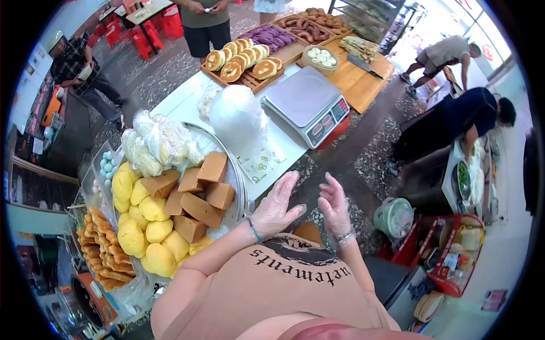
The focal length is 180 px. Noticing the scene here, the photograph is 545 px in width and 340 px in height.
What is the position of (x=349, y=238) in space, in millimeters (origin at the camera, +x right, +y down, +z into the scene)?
(186, 156, 368)

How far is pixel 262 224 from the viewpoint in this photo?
1.113 feet

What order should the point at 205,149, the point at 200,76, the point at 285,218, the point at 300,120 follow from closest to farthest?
the point at 285,218 < the point at 205,149 < the point at 300,120 < the point at 200,76

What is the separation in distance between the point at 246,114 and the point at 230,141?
11.2 cm

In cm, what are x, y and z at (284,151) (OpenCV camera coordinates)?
(5.5, -9.5, 75.5)

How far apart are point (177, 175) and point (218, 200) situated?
194mm

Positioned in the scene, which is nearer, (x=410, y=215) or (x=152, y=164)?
(x=152, y=164)

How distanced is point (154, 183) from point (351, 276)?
0.547 metres

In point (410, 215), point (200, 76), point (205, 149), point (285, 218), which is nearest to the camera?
point (285, 218)

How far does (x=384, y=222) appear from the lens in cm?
121.1

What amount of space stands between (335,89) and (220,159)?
640mm

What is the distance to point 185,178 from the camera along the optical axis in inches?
18.93

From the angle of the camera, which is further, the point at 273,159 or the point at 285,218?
the point at 273,159

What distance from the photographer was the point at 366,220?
4.731 feet

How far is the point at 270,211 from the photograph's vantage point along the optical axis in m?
0.350

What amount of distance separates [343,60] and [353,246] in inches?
42.09

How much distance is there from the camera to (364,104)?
82.9cm

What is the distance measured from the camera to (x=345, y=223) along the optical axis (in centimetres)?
37.0

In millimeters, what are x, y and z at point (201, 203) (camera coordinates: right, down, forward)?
(-201, 87, 461)

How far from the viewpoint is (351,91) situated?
842 mm

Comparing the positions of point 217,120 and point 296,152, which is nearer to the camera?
point 217,120

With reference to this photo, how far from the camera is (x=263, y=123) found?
571mm

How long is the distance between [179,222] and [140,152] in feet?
0.786
